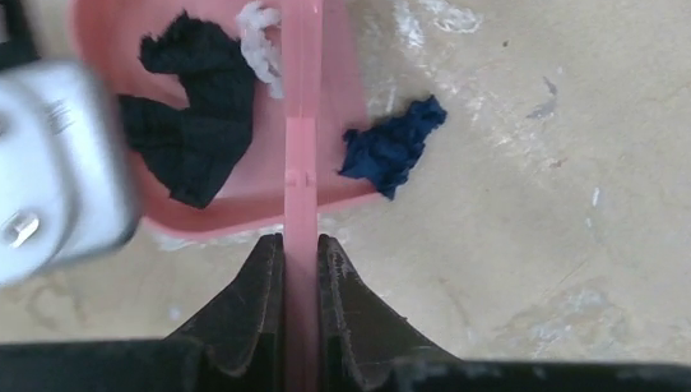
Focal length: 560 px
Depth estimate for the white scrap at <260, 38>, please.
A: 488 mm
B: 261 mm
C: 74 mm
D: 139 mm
B
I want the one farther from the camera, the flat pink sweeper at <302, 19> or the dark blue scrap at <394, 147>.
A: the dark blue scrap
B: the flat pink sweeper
A
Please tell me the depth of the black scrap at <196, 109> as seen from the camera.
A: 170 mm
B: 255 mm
B
